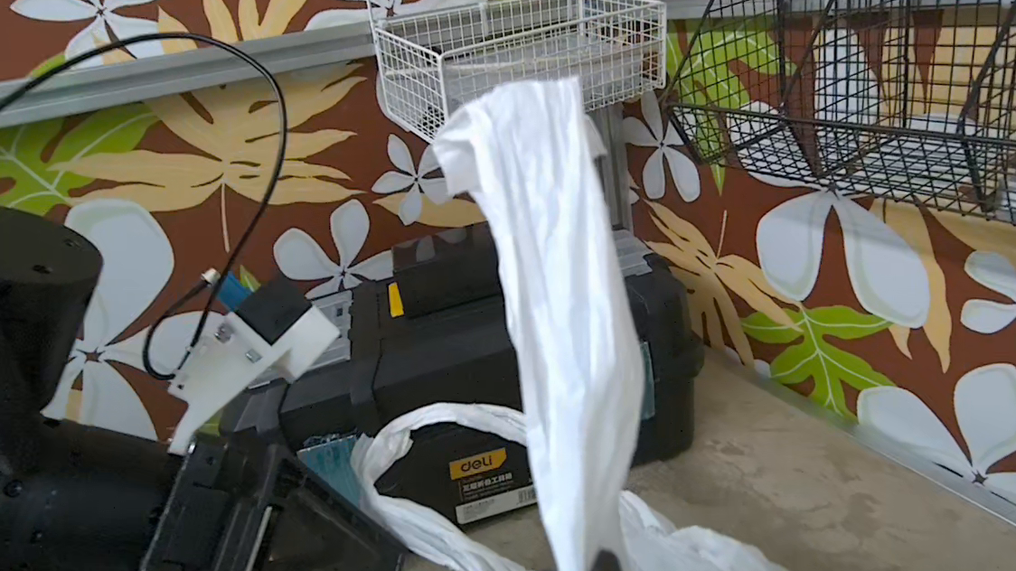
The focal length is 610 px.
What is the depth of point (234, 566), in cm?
22.7
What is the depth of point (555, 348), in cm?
9.6
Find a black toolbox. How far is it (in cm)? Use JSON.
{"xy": [430, 345], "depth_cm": 50.1}
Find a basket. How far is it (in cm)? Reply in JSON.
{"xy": [569, 18], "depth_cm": 72.8}
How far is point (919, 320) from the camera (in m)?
0.549
